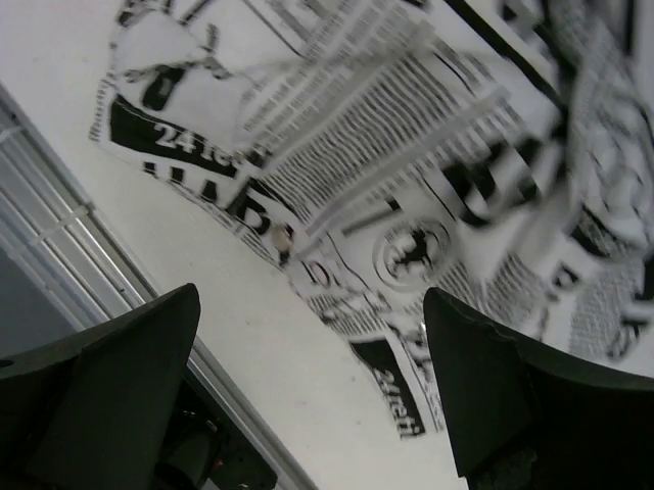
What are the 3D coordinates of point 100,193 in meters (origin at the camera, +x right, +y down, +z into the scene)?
(-0.175, -0.040, 0.307)

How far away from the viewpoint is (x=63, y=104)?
0.278 metres

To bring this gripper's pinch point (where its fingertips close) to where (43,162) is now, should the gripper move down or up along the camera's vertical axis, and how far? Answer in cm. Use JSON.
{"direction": "up", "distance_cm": 8.1}

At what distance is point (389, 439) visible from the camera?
356 millimetres

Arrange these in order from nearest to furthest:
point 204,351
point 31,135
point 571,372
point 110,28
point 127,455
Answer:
1. point 571,372
2. point 127,455
3. point 110,28
4. point 31,135
5. point 204,351

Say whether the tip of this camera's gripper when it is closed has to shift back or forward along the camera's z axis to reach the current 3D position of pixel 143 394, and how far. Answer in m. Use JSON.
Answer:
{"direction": "back", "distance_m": 0.047}

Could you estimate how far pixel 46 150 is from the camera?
0.299 meters

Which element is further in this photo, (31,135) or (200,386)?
(200,386)

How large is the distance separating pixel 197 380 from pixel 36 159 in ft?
0.762

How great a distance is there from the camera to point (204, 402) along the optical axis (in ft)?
1.220

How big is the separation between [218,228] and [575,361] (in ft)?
0.845

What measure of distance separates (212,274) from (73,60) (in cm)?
17.6

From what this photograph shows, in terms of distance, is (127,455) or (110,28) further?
(110,28)

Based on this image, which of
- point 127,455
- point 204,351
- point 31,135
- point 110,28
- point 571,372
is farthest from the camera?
point 204,351

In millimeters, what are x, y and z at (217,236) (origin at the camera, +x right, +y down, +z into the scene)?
(-80, -6, 299)

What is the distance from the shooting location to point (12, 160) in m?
0.308

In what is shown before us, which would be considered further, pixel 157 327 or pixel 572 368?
pixel 157 327

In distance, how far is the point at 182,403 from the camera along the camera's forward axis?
0.373 meters

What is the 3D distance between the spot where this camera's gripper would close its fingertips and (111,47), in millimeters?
218

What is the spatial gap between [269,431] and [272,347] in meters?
0.112

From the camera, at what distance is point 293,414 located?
0.366 meters

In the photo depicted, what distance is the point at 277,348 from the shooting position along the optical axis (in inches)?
13.06

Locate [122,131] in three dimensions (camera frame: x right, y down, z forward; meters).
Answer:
(-0.141, -0.080, 0.274)

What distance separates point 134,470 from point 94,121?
25.9 centimetres

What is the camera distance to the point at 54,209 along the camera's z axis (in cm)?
32.3

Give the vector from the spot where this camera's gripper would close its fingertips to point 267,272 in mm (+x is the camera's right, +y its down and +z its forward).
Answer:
(-35, 5, 150)

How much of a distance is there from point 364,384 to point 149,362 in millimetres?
256
